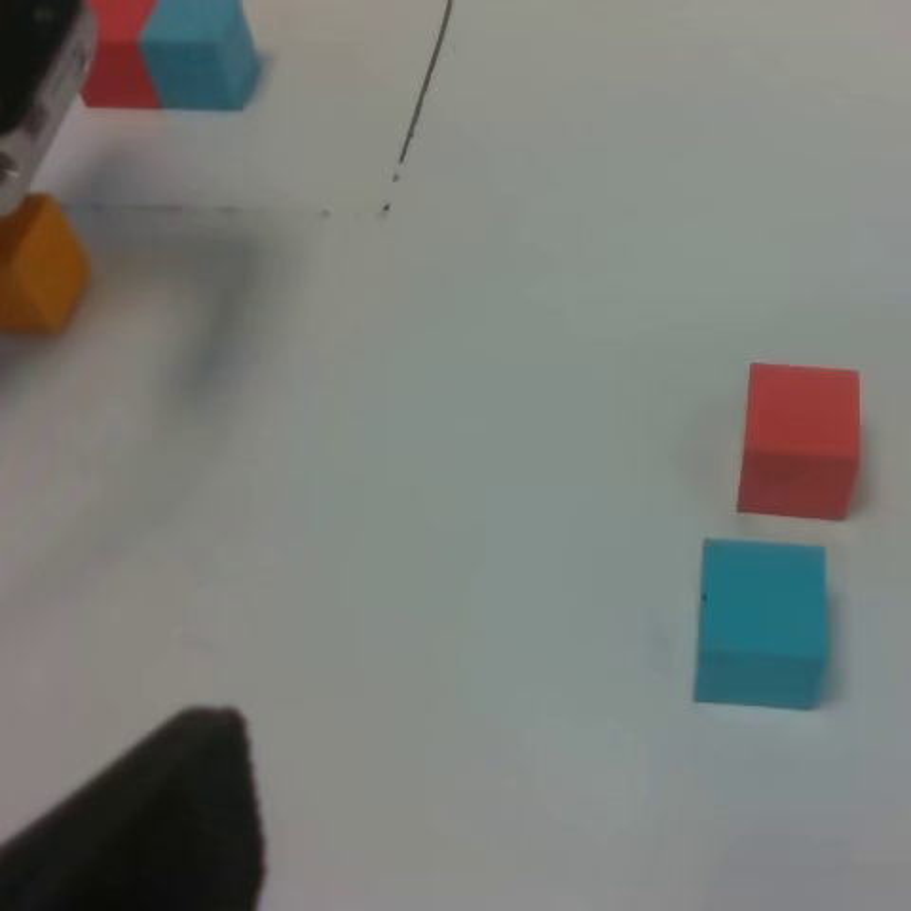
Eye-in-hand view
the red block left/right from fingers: 6.2 cm to the right
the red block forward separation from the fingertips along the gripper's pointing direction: 25.9 cm
